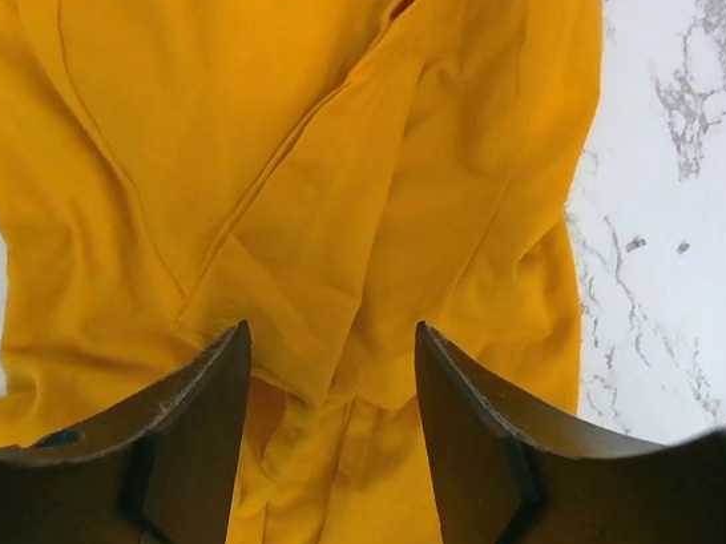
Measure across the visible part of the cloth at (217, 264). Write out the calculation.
Physical size ≈ 21.0 cm
Opposite edges: (8, 264), (572, 264)
Apparent size = 572 − 8 = 564 px
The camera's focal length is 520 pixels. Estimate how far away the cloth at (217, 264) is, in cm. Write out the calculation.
Distance = focal length × physical size ÷ apparent size = 520 × 21.0 ÷ 564 = 19.4 cm
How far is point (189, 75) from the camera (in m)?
0.162
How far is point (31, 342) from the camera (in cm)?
17.2
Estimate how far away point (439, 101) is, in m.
0.209
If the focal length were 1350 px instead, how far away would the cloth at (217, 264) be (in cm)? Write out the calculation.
Distance = focal length × physical size ÷ apparent size = 1350 × 21.0 ÷ 564 = 50.3 cm
